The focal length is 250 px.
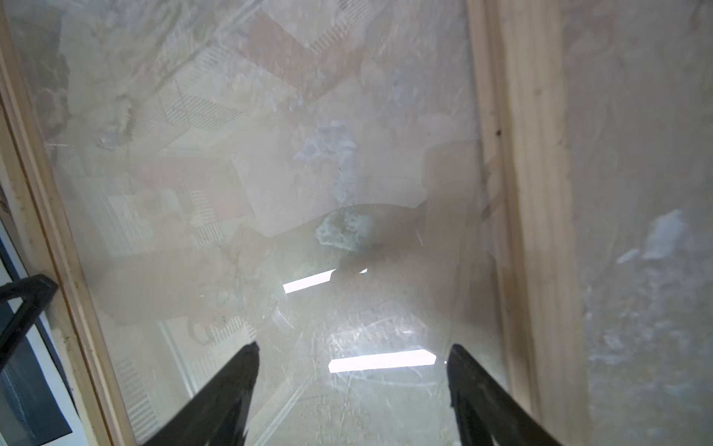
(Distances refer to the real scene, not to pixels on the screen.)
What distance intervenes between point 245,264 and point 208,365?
8.2 cm

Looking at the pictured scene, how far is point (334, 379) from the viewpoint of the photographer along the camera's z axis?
13.8cm

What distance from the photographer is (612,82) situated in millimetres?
81

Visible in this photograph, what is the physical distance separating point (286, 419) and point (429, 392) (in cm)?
9.3

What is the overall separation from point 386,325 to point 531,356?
0.06 m

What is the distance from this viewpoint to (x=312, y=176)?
12.1 centimetres

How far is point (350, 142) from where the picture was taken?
112 mm

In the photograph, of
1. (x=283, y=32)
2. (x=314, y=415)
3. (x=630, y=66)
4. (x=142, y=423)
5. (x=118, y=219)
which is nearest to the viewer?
(x=630, y=66)

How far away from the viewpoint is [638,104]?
0.260 feet

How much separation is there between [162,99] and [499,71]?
17.1cm

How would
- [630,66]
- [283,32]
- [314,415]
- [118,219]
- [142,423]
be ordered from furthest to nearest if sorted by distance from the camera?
[142,423], [118,219], [314,415], [283,32], [630,66]

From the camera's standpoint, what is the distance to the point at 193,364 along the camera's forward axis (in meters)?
0.18

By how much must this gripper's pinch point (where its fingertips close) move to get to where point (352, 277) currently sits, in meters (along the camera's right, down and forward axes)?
(0.001, -0.024, 0.029)

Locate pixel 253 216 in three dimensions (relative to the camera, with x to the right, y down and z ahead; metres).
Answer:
(-0.054, -0.002, 0.137)

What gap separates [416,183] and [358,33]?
63 millimetres

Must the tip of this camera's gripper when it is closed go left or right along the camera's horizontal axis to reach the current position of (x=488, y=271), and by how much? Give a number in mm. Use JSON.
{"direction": "right", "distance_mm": 56}

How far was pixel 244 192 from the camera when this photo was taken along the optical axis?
0.14 metres

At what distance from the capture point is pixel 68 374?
0.20 m

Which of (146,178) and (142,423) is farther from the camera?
(142,423)

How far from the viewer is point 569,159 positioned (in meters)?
0.09

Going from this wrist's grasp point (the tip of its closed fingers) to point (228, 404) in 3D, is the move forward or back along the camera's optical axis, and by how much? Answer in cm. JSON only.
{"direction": "back", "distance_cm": 2.1}

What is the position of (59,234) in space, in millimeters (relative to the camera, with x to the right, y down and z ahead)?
(-233, 11, 199)

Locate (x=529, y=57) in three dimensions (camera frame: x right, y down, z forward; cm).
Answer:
(6.1, -5.3, 8.6)

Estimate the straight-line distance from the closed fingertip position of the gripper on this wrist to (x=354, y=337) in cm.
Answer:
3.5

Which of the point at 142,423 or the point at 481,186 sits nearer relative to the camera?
the point at 481,186

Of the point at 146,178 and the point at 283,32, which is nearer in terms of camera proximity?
the point at 283,32

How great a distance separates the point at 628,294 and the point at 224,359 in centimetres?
20.7
